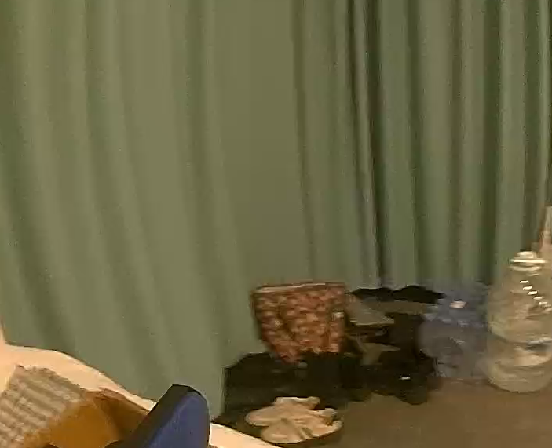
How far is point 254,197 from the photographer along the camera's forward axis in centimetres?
159.3

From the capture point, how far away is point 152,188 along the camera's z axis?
117.6 centimetres

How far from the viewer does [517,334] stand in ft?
4.226

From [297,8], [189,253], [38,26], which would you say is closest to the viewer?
[38,26]

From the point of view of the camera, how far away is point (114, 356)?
1.095 metres

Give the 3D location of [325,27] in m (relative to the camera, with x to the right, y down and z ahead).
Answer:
(0.157, -0.761, 1.766)

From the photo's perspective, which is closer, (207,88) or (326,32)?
(207,88)

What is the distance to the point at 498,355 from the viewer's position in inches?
53.01

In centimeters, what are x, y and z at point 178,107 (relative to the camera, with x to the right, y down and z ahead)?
(-26.8, -30.2, 124.6)

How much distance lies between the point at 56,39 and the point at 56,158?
0.812 feet

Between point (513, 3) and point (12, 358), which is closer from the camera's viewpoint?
point (12, 358)

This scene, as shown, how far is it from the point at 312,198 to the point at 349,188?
249 millimetres

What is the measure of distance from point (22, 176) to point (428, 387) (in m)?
1.285

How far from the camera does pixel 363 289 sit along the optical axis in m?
2.152

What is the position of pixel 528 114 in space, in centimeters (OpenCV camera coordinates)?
(93.4, -43.2, 162.1)

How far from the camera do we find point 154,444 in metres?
0.085

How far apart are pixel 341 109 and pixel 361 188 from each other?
0.350m

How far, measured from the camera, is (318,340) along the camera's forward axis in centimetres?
168.8

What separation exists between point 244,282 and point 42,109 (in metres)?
0.873

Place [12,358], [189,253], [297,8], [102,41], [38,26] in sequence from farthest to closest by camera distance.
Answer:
[297,8] > [189,253] > [102,41] > [38,26] > [12,358]

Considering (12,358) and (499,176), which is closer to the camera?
(12,358)

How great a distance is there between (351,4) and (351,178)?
0.740 metres

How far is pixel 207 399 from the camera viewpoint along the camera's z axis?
4.414 feet
